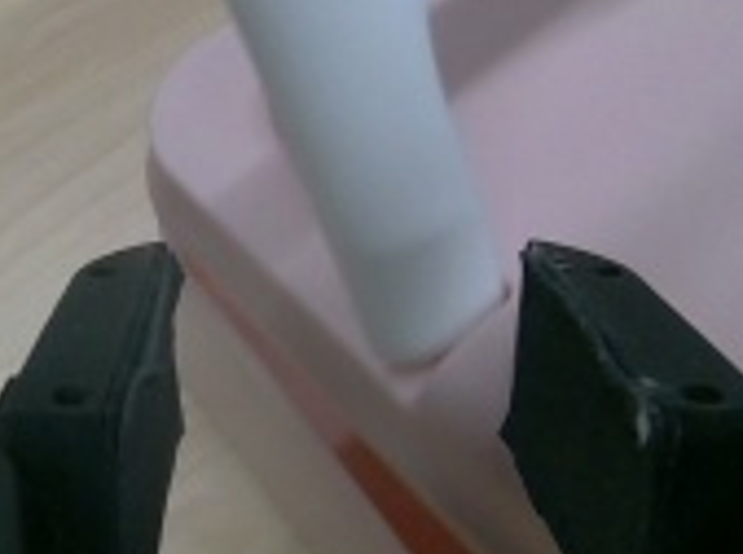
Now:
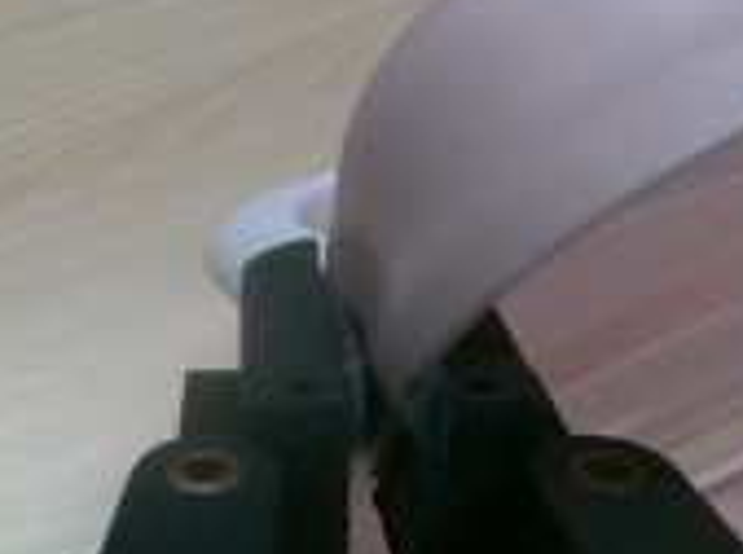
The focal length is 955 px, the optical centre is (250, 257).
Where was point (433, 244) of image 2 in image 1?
moved
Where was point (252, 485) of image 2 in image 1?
on the gripper
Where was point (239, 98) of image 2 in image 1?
out of view
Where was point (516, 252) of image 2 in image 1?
moved
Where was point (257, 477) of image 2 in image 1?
on the gripper
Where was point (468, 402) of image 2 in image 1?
on the gripper
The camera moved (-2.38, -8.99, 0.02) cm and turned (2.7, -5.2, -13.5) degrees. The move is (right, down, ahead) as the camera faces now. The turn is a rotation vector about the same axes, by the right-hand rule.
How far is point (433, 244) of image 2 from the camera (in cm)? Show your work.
Match in image 1: it moved, so can't triangulate
Depth by eye ≈ 8.4 cm
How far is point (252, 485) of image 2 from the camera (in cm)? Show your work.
Match in image 1: it moves with the camera, so can't triangulate
Depth by eye ≈ 7.2 cm
